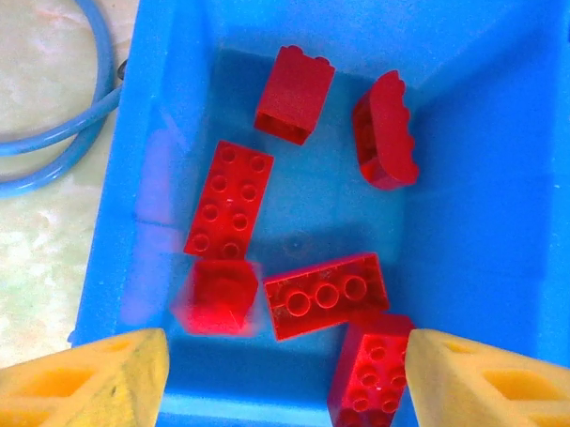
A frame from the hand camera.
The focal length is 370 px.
Measured from the camera, the red plastic studded bricks at x=230, y=200 are one hundred ninety-seven millimetres away.
In camera coordinates, the surface at x=226, y=108 has a depth of two hundred eighteen millimetres.
The distance from the camera to the surface at x=136, y=84 comes out to one hundred seven millimetres.
Between the surface at x=417, y=214 and the surface at x=514, y=163, the one that comes first in depth is the surface at x=514, y=163.
The direct distance between the red plastic studded bricks at x=230, y=200 and the surface at x=514, y=163 works out to one hundred thirty millimetres.
The depth of the surface at x=9, y=36 is two hundred nine millimetres.
